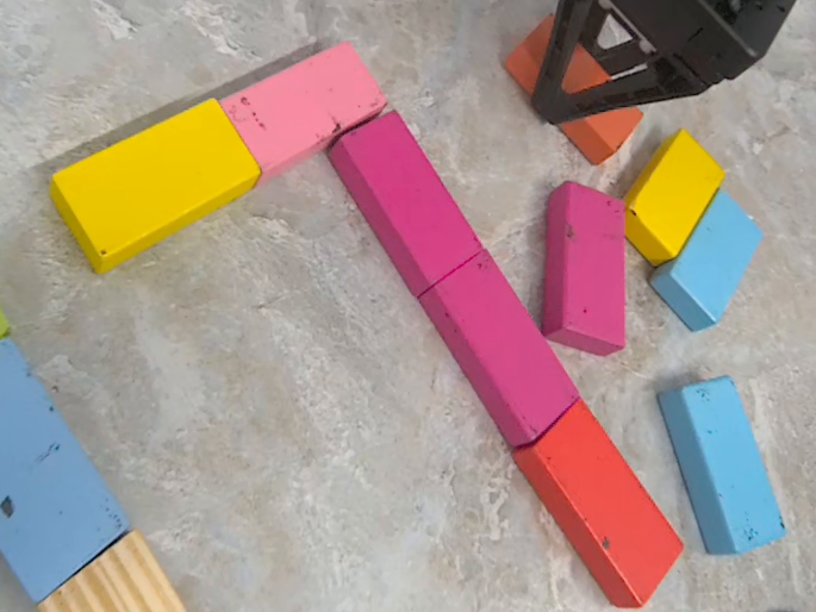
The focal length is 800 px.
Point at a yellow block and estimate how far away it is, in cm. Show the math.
Position in the image: (173, 170)
Edge pixels: (71, 228), (238, 135)
Apparent span = sqrt((238 - 71)^2 + (228 - 135)^2) = 191 px
True span: about 5.8 cm
Depth = focal length * true span / apparent span = 800 * 5.8 / 191 = 24.3 cm
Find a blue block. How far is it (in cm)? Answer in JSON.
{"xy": [23, 468], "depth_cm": 20.5}
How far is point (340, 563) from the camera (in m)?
0.241
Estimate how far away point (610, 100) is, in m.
0.309
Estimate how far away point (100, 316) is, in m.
0.240
